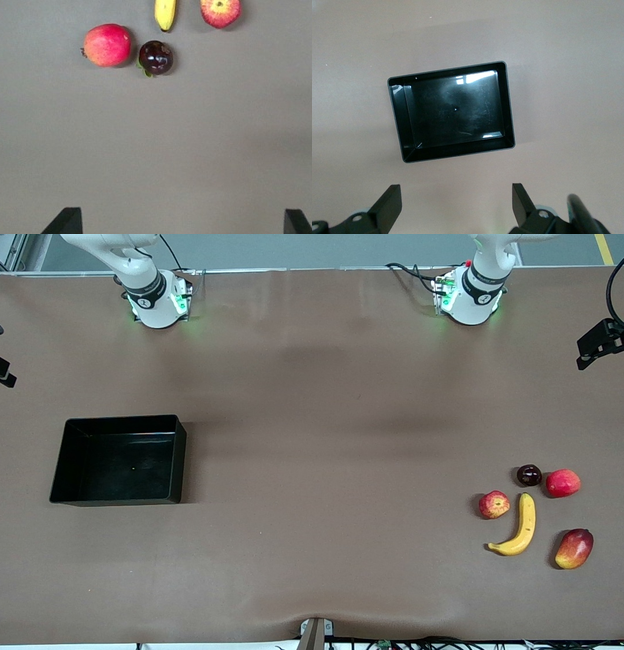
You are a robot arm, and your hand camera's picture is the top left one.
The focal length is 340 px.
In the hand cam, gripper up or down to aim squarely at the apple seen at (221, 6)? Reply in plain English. Shift up.
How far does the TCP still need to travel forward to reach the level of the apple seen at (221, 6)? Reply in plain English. 40.9 centimeters in the pointing direction.
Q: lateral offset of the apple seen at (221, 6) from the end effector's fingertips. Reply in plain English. Probably 3.7 centimeters to the right.
